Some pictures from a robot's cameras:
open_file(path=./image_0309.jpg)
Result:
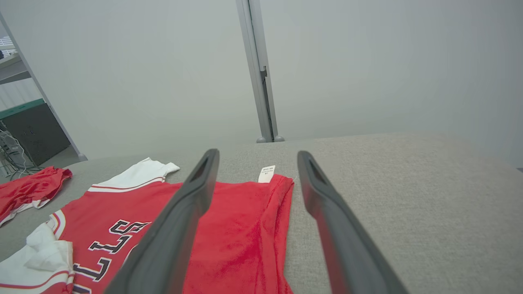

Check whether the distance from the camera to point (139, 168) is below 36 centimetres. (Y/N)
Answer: N
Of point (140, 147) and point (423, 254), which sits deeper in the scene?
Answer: Point (140, 147)
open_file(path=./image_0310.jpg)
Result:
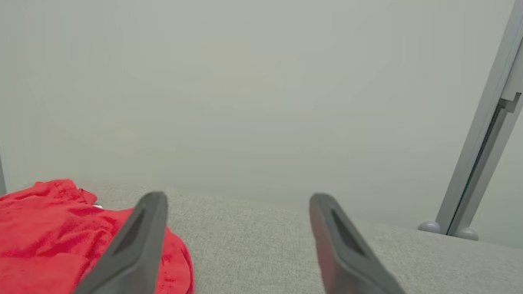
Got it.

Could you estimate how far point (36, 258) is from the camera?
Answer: 27.1 centimetres
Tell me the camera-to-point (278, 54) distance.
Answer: 67.6 centimetres
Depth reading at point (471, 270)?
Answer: 36.5 centimetres
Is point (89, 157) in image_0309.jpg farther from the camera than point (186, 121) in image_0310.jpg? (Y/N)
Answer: Y
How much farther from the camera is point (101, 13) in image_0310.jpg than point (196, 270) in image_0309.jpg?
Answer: 50.2 centimetres
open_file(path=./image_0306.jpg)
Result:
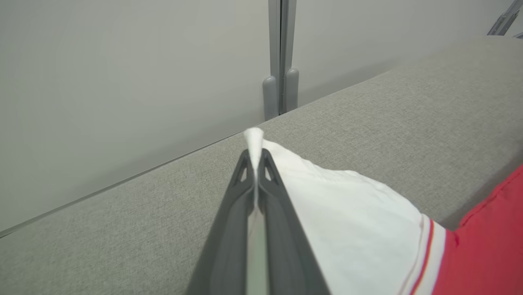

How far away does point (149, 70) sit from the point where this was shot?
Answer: 38.4 centimetres
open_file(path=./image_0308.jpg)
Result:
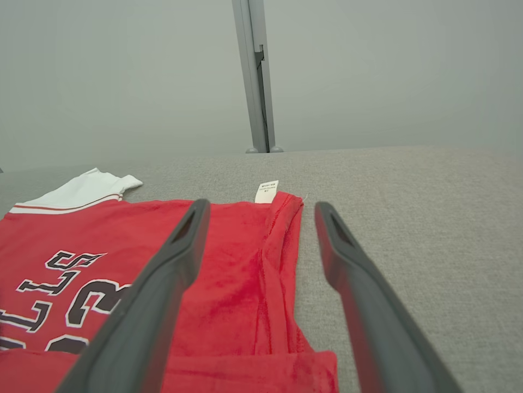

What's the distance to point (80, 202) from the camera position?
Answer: 36.2 centimetres
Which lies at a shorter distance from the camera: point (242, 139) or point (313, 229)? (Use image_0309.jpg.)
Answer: Point (313, 229)
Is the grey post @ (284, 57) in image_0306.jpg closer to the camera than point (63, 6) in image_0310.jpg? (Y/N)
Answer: Y
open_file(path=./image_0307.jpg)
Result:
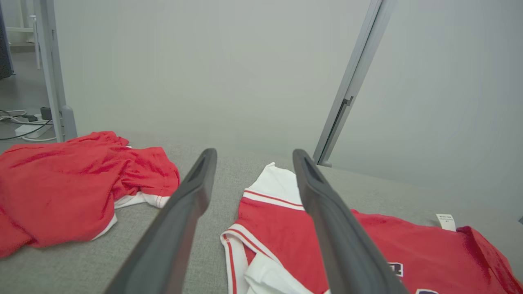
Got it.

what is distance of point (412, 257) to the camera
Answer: 25.5 centimetres
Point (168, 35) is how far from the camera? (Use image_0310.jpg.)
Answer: 69.6 centimetres
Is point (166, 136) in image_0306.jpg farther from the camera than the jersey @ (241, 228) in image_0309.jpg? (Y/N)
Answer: Y
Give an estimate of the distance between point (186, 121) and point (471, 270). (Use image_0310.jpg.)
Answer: 54.6 centimetres
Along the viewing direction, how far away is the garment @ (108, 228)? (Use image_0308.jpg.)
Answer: 29.9 centimetres
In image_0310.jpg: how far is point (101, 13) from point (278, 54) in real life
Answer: 33.6 centimetres
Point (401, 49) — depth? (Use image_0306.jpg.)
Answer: 66.0 centimetres
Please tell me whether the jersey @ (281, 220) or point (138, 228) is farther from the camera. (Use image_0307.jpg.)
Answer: The jersey @ (281, 220)
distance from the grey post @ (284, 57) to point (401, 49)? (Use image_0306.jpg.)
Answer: 45.1 centimetres
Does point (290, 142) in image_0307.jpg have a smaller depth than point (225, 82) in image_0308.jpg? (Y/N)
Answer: N
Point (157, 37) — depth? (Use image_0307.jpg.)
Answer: 62.5 centimetres
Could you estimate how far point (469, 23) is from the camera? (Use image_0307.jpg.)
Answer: 56.8 centimetres
